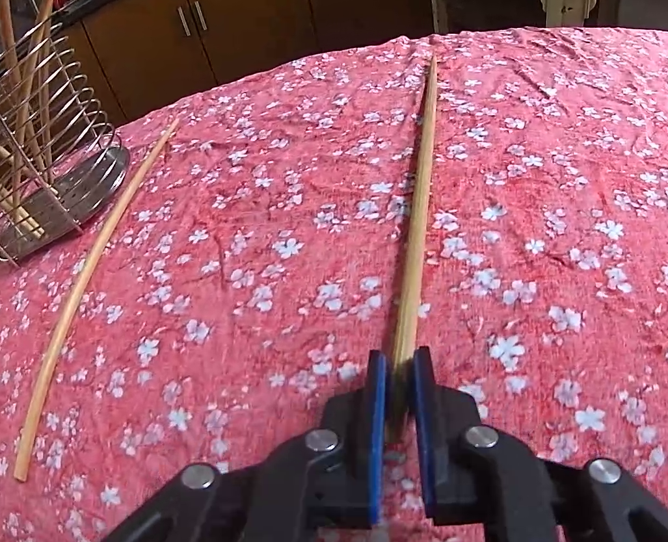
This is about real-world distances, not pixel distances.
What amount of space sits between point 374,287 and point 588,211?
0.100 metres

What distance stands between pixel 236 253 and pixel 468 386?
115 mm

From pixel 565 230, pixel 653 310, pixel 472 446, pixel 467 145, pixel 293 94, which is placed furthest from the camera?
pixel 293 94

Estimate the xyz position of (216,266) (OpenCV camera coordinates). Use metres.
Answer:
(-0.053, -0.002, 0.176)

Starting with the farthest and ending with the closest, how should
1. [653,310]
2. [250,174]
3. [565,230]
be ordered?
[250,174], [565,230], [653,310]

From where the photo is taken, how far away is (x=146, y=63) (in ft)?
3.626

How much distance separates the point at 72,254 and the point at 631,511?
11.01 inches

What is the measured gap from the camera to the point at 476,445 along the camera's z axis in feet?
0.238

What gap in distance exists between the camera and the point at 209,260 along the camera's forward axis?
180 millimetres

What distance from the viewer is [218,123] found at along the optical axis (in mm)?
266

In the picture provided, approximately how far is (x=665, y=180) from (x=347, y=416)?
19.2cm

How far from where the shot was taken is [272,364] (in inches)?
5.47

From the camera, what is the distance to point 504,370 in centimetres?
11.7

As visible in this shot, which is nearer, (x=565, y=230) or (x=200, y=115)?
(x=565, y=230)

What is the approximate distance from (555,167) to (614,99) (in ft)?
0.346

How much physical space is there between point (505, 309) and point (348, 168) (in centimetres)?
10.8

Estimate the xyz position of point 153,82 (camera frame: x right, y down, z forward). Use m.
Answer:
(-0.642, -0.629, 1.167)

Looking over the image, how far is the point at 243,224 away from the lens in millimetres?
191

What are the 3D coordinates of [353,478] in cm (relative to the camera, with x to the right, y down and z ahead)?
(0.3, 4.2, 7.3)

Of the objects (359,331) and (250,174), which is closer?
(359,331)

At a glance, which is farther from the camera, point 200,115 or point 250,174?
point 200,115

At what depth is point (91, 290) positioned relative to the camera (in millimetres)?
189

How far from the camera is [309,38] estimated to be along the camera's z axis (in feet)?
3.807
